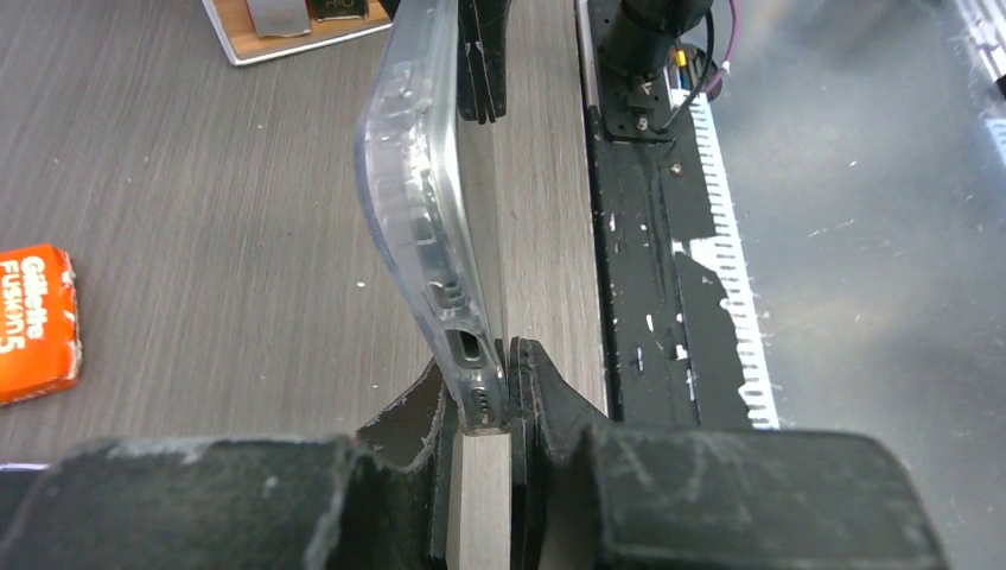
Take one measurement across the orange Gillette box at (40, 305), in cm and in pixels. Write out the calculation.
True span ~ 10.4 cm
Endpoints: (40, 245), (40, 396)
Span in pixels = 396 - 245 = 151 px
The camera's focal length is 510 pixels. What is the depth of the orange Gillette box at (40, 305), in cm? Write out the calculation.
Depth = focal length * true span / span in pixels = 510 * 10.4 / 151 = 35.1 cm
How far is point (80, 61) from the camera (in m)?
0.440
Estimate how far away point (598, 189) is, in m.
0.467
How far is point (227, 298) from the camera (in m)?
0.379
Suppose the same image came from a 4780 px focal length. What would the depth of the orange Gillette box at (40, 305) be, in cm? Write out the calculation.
Depth = focal length * true span / span in pixels = 4780 * 10.4 / 151 = 329.2 cm
